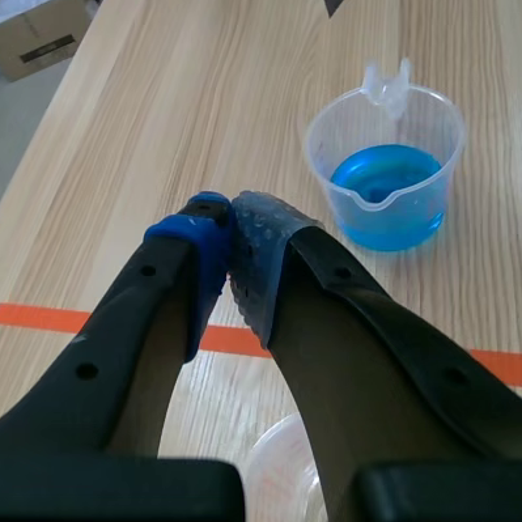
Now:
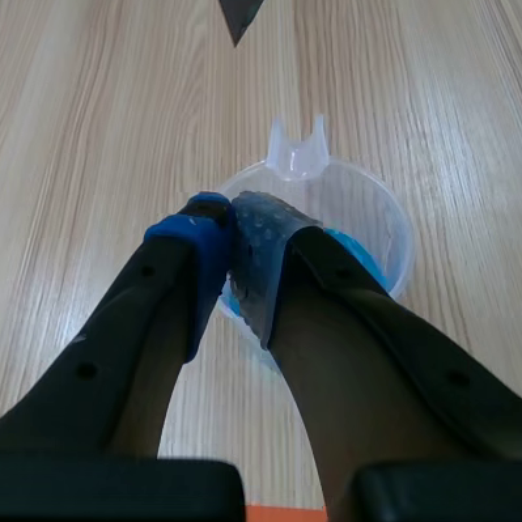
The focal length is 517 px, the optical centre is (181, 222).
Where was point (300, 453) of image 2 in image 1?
hidden
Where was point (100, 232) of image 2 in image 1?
[229, 158]
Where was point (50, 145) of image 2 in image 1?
[192, 97]
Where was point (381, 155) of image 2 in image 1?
[463, 101]
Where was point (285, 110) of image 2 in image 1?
[385, 68]
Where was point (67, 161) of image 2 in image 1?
[205, 108]
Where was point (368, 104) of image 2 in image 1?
[457, 62]
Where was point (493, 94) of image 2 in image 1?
out of view
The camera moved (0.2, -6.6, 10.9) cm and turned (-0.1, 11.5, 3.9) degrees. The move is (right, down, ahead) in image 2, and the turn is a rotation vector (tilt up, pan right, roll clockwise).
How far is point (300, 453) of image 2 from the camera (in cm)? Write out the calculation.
In image 1: hidden, so can't triangulate
Depth ≈ 25.6 cm
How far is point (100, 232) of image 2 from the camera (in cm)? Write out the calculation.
In image 1: (229, 158)
Lens distortion: small
Corrected for the turn = (229, 158) rotated by (0.1, -11.5, -3.9) degrees = (120, 157)
Parallax in y = 157 − 232 = -75 px
Pixels from centre = 157 − 222 = -65 px
Depth = (focal length × move down − pixels from centre × move ahead) ÷ parallax = (517 × (-6.6) − (-65) × 10.9) ÷ (-75) = (-3412.2 − (-708.5)) ÷ (-75) = -2703.7 ÷ (-75) = 36.0 cm
